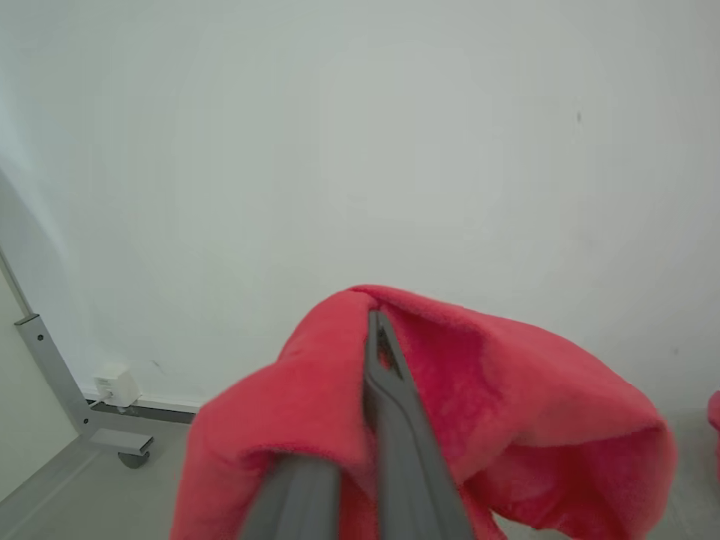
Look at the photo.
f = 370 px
Camera distance of the spot at pixel column 508, row 217? Reply in plain English.

Somewhere near 52.1 cm.

How far away does the spot at pixel column 367, row 105 sit from the point where this was shot? Reply in plain English.

52.7 cm.

Taking 30 cm as the threshold, is the spot at pixel column 649, row 282 beyond it from the camera? True or false?

true

Is it the case that the spot at pixel column 190, row 268 is closer to the camera than the spot at pixel column 706, row 350? True or false?

false

How far off is the spot at pixel column 611, row 352 from whoever took this picture? Reply in plain English.

Looks like 54.1 cm.

Estimate how far from the lens the spot at pixel column 602, row 287 is. Reply in plain English.

51.2 cm or so.

